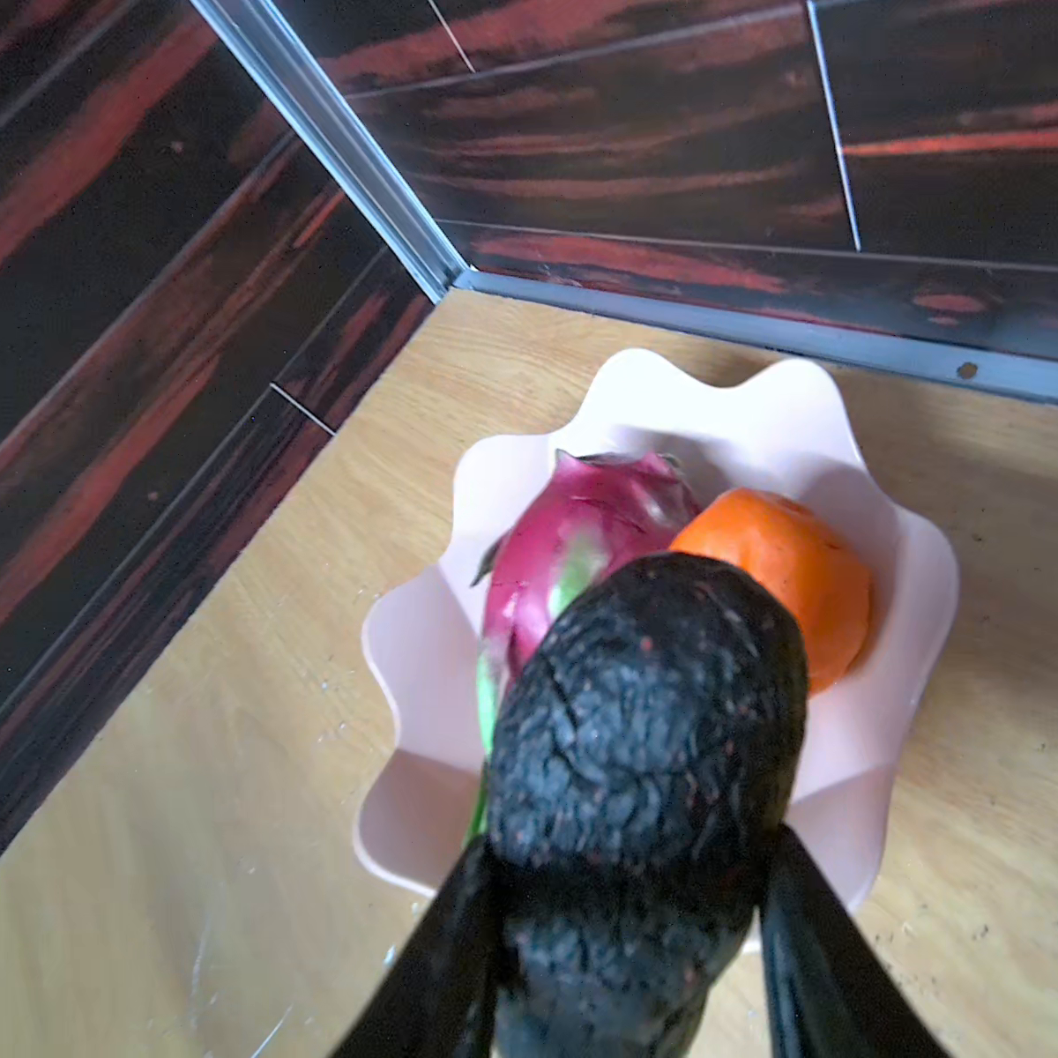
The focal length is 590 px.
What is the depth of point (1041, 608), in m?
0.226
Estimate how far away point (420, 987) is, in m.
0.066
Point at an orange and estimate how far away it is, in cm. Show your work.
Location: (788, 567)
Opposite edges: (715, 501), (864, 651)
Size in pixels = sqrt((864 - 715)**2 + (651 - 501)**2) = 211 px
True size ~ 6.7 cm
Distance = focal length * true size / size in pixels = 590 * 6.7 / 211 = 18.7 cm
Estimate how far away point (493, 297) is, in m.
0.522
